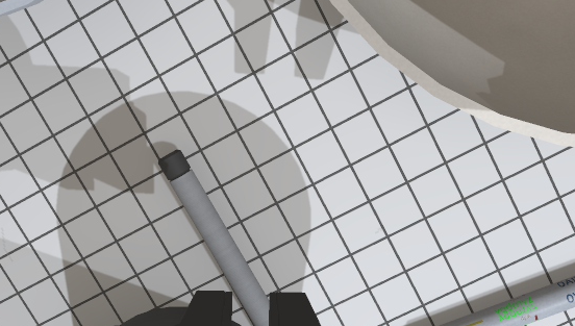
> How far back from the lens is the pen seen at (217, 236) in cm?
19.8 cm
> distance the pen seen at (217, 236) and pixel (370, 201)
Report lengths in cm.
5.7 cm
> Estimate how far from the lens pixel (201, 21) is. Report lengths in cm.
19.5 cm
